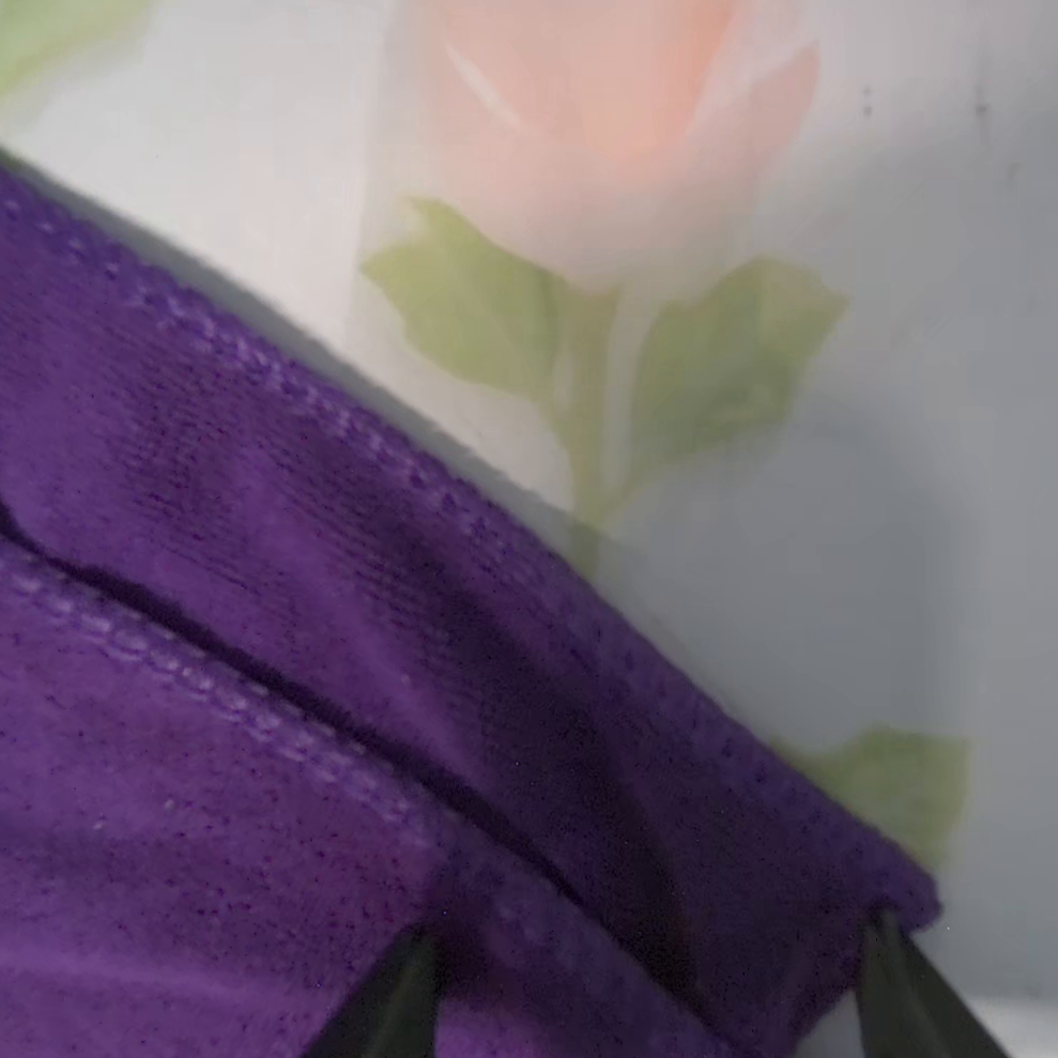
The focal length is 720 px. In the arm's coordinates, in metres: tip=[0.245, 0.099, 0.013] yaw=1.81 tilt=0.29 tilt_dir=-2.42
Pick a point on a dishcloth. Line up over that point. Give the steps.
Dishcloth: pixel (35, 762)
Where the gripper would land: (627, 944)
Error right in the image ≈ -0.080 m
Error up in the image ≈ 0.021 m
Image right, in the arm's axes = (cos(yaw), sin(yaw)) = (cos(1.81), sin(1.81)) = (-0.237, 0.972)
Image up, in the arm's axes = (-sin(yaw), cos(yaw)) = (-0.972, -0.237)
Move = error right × image right + error up × image up = -0.080 × (-0.237, 0.972) + 0.021 × (-0.972, -0.237) = (-0.001, -0.083) m
Target = tip + move = (0.245, 0.099) + (-0.001, -0.083) = (0.244, 0.016) m
Distance to move = √((-0.001)² + (-0.083)²) = 0.083 m
Lined up to begin with (within 0.02 m)? 0.083 ≥ 0.02, so no
